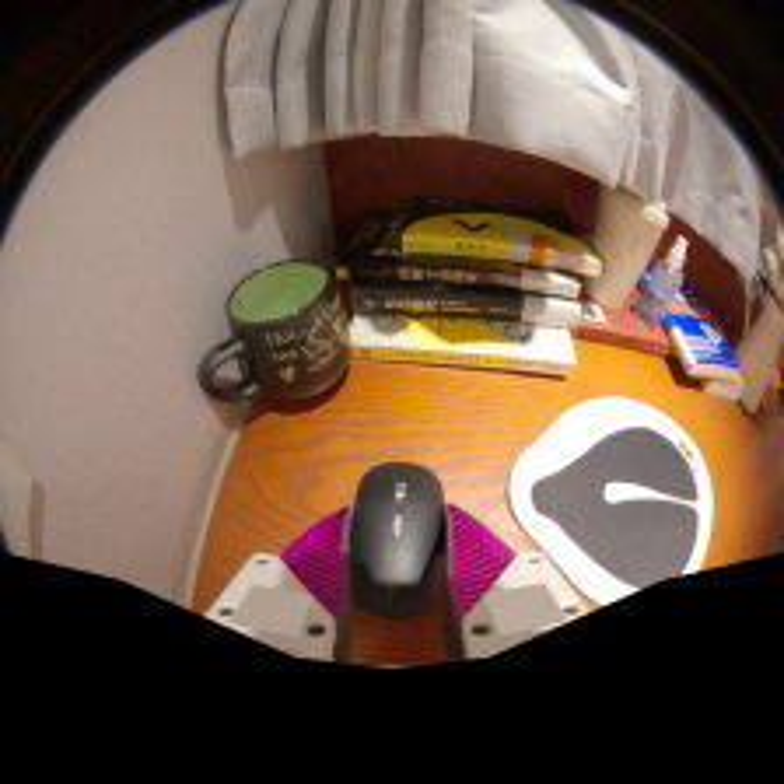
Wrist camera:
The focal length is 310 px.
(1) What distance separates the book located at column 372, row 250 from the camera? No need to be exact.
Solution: approximately 28 centimetres
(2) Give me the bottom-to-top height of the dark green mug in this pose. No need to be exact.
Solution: approximately 10 centimetres
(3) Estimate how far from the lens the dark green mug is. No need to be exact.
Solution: approximately 19 centimetres
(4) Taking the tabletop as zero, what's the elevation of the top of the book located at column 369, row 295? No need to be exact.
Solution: approximately 5 centimetres
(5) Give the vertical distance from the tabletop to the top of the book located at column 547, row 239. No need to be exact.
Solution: approximately 9 centimetres
